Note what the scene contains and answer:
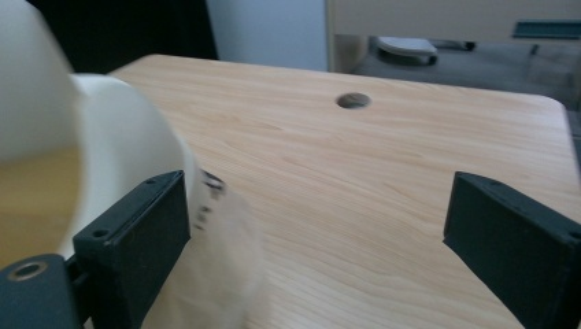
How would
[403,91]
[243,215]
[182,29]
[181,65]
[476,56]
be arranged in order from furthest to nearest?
[476,56] > [182,29] > [181,65] > [403,91] > [243,215]

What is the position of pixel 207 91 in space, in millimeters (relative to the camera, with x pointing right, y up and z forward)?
(-144, 128, 520)

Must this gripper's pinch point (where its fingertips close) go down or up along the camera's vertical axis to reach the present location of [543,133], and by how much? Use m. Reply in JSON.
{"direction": "up", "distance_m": 0.040}

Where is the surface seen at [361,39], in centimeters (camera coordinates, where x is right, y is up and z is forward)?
(44.4, 78.0, 185.3)

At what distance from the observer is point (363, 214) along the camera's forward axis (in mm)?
271

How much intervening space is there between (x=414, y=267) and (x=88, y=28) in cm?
161.2

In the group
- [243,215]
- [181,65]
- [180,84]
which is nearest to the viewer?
[243,215]

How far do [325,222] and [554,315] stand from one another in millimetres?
210

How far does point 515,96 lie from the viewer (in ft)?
1.27

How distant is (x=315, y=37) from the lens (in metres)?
1.55

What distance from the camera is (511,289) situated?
0.07 metres

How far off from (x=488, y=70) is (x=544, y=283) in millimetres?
1965

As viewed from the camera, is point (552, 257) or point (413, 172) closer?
point (552, 257)

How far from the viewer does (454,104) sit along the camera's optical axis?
1.283ft

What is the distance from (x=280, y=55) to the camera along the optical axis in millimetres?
1717

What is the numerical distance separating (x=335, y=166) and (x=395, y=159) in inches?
2.58

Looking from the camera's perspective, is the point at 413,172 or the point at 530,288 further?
the point at 413,172

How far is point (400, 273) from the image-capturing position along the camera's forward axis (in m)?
0.23

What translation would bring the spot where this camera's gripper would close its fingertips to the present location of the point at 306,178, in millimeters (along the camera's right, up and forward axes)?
(8, -9, 204)

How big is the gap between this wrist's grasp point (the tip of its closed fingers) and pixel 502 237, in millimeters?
60

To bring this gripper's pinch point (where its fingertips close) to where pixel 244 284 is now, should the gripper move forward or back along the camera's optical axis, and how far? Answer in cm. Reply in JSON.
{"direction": "forward", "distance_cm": 12.2}

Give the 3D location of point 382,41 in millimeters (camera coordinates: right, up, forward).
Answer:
(583, 767, 1860)

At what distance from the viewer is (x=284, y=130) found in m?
0.39

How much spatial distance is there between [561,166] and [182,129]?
442mm

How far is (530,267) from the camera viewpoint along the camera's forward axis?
2.60 inches

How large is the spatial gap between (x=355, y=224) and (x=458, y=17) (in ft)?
4.27

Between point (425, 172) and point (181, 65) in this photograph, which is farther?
point (181, 65)
